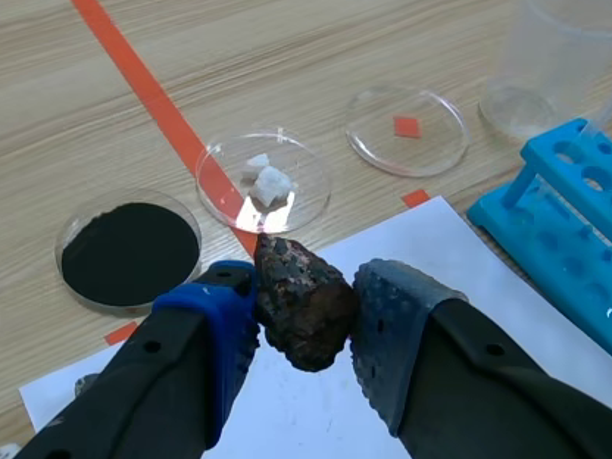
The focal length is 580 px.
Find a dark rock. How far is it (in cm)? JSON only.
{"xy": [305, 306], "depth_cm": 13.5}
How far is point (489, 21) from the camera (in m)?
0.500
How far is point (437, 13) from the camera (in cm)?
50.1
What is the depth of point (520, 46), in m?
0.375
